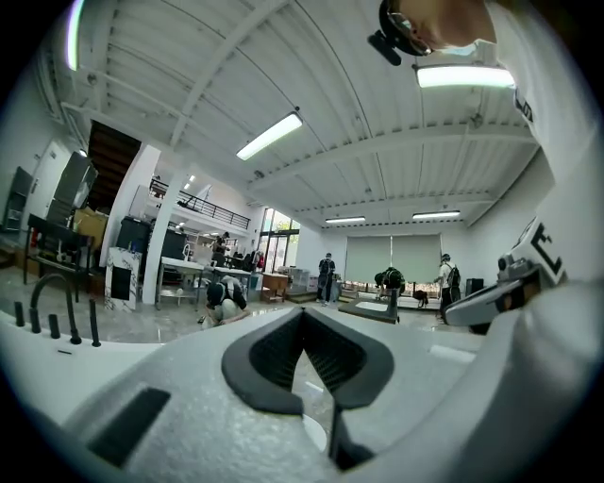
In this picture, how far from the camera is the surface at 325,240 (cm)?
561.9 centimetres from the camera.
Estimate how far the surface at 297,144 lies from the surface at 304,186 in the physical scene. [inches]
That's roughly 49.1 inches.
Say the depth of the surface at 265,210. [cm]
Roughly 582.1 centimetres.
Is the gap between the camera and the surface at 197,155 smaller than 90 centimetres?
no
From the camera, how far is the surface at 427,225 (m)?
3.886 metres, roughly.
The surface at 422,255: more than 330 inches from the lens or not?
no
